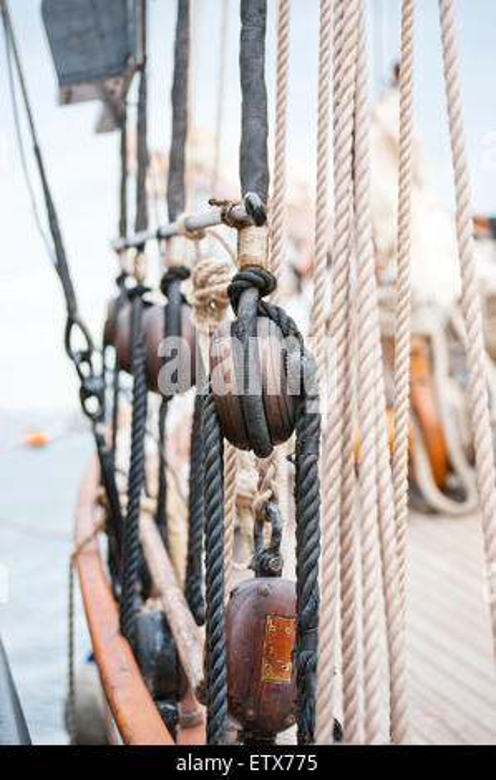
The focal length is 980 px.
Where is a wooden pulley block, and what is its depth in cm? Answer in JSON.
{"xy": [261, 656], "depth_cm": 125.6}
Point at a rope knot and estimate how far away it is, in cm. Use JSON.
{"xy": [249, 282], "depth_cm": 111.9}
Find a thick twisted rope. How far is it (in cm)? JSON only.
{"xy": [133, 477], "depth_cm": 183.7}
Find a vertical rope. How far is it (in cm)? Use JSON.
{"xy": [216, 576], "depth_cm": 111.7}
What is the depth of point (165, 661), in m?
1.805
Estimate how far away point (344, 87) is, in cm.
112.9
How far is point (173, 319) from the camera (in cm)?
177.5
